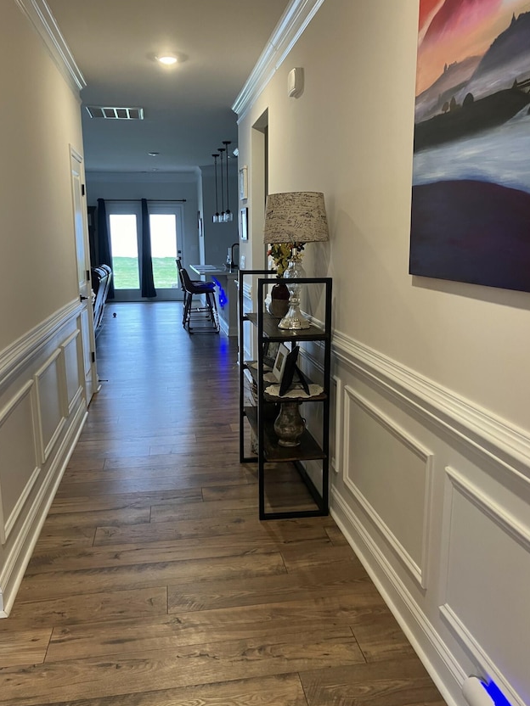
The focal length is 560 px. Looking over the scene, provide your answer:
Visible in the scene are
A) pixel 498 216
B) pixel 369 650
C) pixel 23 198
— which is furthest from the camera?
pixel 23 198

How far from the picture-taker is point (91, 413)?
4.33m

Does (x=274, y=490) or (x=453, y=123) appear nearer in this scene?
(x=453, y=123)

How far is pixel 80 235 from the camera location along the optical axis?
438 centimetres

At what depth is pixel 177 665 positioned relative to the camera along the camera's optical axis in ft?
5.81

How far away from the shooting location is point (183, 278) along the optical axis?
329 inches

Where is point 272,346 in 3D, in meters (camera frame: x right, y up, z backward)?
(0.05, 0.04, -3.54)

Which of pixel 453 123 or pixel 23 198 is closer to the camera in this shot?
pixel 453 123

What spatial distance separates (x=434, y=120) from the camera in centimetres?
155

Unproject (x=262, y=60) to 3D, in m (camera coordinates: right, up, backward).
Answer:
(-0.01, 1.98, -3.79)

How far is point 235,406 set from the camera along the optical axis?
4.49 m

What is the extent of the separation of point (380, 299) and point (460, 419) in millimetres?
713

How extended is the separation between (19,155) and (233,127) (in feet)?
13.8

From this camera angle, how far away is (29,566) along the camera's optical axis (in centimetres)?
230

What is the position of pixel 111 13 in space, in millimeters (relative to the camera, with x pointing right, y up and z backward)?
(-826, 1833, -3025)

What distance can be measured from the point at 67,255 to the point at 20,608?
2382 mm

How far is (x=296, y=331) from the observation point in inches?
104

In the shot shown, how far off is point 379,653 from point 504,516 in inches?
31.4

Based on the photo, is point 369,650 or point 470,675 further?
point 369,650

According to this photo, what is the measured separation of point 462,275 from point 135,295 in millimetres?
10986

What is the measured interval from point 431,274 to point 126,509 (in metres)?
1.94

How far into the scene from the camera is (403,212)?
6.01ft

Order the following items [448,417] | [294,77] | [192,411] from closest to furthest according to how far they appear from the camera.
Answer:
[448,417] → [294,77] → [192,411]
